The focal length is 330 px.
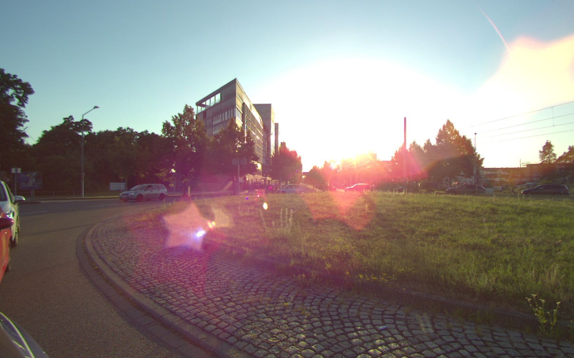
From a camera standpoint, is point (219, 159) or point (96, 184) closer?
point (219, 159)

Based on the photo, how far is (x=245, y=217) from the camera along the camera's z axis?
1046 cm

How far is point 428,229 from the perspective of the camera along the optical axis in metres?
7.72

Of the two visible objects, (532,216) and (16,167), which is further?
(16,167)

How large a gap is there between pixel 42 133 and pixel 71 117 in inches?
398

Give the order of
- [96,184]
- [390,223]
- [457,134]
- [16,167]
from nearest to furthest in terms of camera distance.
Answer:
[390,223] < [16,167] < [96,184] < [457,134]

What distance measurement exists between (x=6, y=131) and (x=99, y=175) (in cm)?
3252

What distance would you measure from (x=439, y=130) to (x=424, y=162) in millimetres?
7560

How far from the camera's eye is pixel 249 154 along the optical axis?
180 ft

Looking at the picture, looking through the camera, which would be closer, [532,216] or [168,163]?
[532,216]

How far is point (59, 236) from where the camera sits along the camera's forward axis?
8802 millimetres

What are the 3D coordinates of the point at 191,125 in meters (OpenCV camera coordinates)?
(-14.32, -7.78, 48.46)

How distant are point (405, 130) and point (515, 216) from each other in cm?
2884

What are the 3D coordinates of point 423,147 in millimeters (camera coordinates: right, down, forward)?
(33245, -7597, 80381)

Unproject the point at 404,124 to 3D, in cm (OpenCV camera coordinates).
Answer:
(1327, -597, 3694)

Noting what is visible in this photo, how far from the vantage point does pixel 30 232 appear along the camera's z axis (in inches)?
386

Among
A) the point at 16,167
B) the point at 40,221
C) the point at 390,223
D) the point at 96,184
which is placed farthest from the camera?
the point at 96,184

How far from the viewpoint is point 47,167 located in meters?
47.3

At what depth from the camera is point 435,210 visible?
12011 millimetres

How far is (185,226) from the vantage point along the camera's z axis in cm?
893

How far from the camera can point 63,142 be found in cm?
5947

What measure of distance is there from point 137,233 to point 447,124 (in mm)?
73288

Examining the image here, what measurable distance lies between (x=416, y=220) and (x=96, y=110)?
38694 mm
